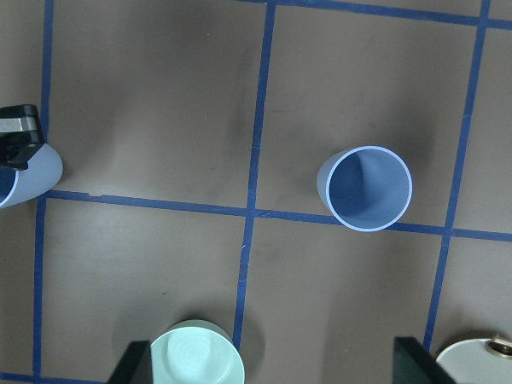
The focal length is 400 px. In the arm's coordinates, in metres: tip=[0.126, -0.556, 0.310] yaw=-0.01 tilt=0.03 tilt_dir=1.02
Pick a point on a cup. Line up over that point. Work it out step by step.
Cup: at (364, 185)
Where the gripper would land: (249, 233)
Gap right in the image ≈ 0.132 m
Gap up in the image ≈ 0.053 m
Image right, in the arm's axes = (cos(yaw), sin(yaw)) = (cos(-0.01), sin(-0.01)) = (1.000, -0.010)
Image up, in the arm's axes = (-sin(yaw), cos(yaw)) = (0.010, 1.000)
Move = gap right × image right + gap up × image up = 0.132 × (1.000, -0.010) + 0.053 × (0.010, 1.000) = (0.133, 0.052) m
New position = tip + move = (0.126, -0.556) + (0.133, 0.052) = (0.259, -0.504) m
Length of the move = √(0.133² + 0.052²) = 0.143 m
Lined up to begin with (within 0.02 m)? 0.143 ≥ 0.02, so no
